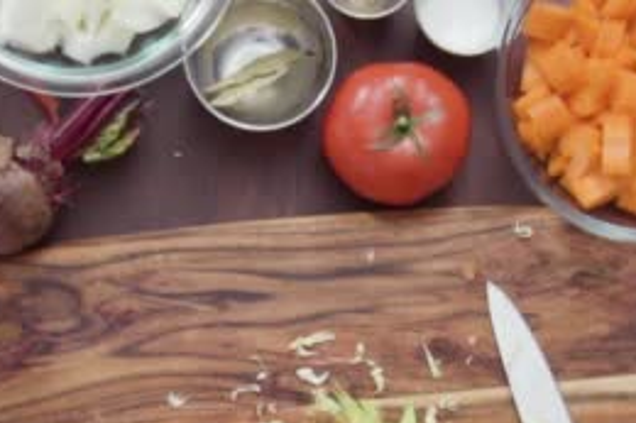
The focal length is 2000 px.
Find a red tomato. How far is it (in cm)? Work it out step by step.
Location: (397, 133)
Edge pixels: (329, 160), (468, 103)
Apparent span = √((468 − 329)² + (160 − 103)²) = 150 px
Actual span ≈ 7.5 cm
Distance from the camera = focal length × actual span / apparent span = 2000 × 7.5 / 150 = 100.0 cm
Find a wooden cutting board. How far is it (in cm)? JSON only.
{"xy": [204, 341], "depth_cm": 101.8}
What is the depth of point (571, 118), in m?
1.004
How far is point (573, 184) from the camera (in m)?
1.006
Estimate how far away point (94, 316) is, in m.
1.017
